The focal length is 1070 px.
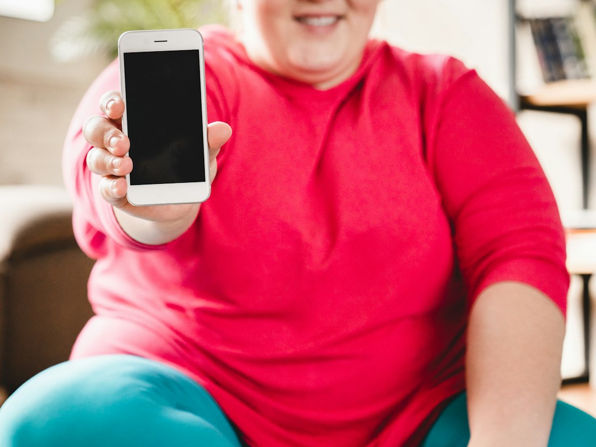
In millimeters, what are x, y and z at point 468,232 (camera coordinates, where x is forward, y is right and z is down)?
(981, 157, 8)

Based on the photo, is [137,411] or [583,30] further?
[583,30]

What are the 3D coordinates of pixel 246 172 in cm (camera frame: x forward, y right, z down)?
(97, -5, -5)

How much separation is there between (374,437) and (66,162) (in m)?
0.38

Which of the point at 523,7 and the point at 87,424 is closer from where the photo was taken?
the point at 87,424

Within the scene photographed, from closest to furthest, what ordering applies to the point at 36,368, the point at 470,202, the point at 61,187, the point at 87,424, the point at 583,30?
the point at 87,424 → the point at 470,202 → the point at 36,368 → the point at 583,30 → the point at 61,187

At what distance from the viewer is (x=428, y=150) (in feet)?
3.33

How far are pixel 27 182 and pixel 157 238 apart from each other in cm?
284

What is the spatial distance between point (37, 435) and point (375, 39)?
1.82ft

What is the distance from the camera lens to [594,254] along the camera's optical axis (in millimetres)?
2527

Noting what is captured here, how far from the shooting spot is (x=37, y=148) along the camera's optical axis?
3640mm

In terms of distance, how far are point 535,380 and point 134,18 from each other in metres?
2.89

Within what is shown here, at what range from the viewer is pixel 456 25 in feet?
10.3

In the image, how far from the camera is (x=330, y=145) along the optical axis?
100 cm

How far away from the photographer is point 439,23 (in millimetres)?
3180

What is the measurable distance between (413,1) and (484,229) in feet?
7.77

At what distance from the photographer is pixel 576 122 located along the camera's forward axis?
2.93m

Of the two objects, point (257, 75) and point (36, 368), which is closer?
point (257, 75)

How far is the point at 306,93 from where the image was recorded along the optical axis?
3.39ft

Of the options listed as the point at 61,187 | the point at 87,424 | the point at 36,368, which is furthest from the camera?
the point at 61,187

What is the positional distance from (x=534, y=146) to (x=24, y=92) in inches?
67.0

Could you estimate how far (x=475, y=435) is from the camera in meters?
0.87

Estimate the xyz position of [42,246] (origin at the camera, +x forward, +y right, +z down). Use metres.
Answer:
(2.21, -0.52, 0.05)
